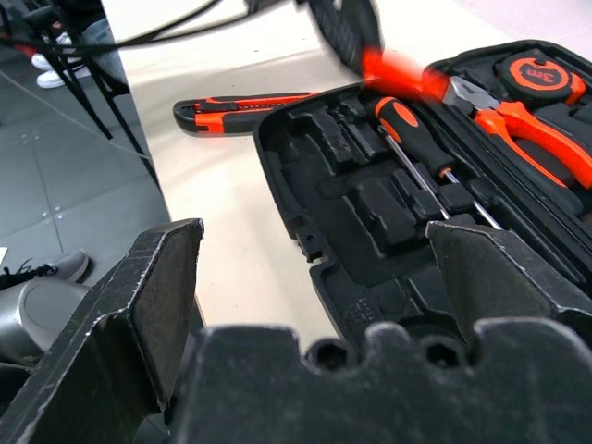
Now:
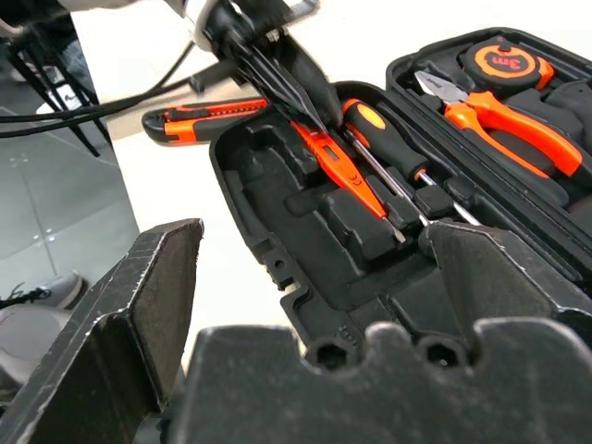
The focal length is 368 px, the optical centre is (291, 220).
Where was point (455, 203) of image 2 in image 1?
[475, 202]
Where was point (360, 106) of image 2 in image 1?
[395, 104]
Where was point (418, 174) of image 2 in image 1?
[443, 172]
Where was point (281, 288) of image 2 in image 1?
[310, 260]
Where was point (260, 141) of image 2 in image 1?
[299, 127]
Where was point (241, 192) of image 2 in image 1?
[280, 172]
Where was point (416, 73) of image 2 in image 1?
[452, 78]
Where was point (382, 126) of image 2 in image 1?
[415, 124]
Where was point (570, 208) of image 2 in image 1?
[583, 217]
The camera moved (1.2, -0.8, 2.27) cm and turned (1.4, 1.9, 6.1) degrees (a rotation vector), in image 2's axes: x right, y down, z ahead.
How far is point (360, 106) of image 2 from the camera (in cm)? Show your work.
In image 1: (395, 104)
Lens distortion: small
Corrected for the turn = (395, 104) rotated by (-1.4, -1.9, -6.1) degrees = (369, 105)
Disparity in x = 369 - 360 = 9 px, too small to triangulate
Depth ≈ 27.1 cm
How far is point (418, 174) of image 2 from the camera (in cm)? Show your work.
In image 1: (443, 172)
Lens distortion: small
Corrected for the turn = (443, 172) rotated by (-1.4, -1.9, -6.1) degrees = (423, 167)
Disparity in y = 167 - 174 = -7 px, too small to triangulate
Depth ≈ 23.8 cm
